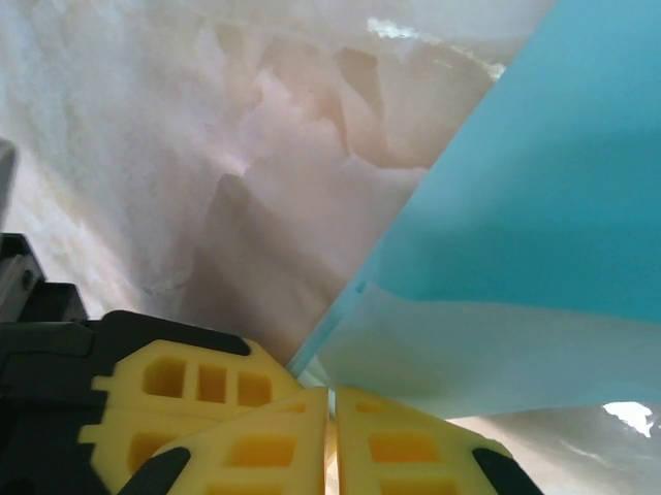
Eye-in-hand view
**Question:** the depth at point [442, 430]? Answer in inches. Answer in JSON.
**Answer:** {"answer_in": 2.7}

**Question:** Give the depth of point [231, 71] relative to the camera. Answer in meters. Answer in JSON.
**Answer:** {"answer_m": 0.098}

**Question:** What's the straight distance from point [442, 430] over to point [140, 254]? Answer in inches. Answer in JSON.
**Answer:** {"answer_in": 4.9}

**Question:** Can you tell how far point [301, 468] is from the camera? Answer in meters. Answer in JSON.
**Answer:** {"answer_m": 0.058}

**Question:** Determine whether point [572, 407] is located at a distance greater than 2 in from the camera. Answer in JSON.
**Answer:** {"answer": true}

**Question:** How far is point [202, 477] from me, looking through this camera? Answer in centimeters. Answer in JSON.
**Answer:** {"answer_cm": 5.7}

